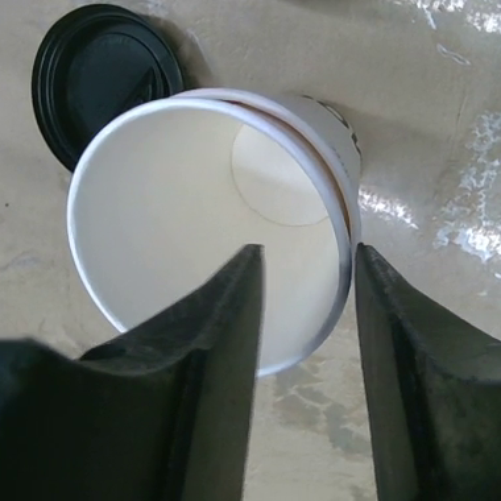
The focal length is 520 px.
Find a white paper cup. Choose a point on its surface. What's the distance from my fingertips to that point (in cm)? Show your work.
Where the fingertips would meet: at (307, 255), depth: about 14.9 cm
White paper cup: at (189, 178), depth: about 21.4 cm
Forward = object depth - fingertip depth = 21.4 - 14.9 = 6.5 cm
Right of the fingertips: about -4.9 cm
Down from the fingertips: about -2.4 cm
Straight-line distance = sqrt(forward^2 + right^2 + down^2) = sqrt(6.5^2 + (-4.9)^2 + (-2.4)^2) = 8.5 cm
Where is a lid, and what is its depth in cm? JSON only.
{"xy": [104, 62], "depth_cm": 27.5}
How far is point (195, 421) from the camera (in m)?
0.07
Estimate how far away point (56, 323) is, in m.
0.34
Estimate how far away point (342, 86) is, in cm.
25.7
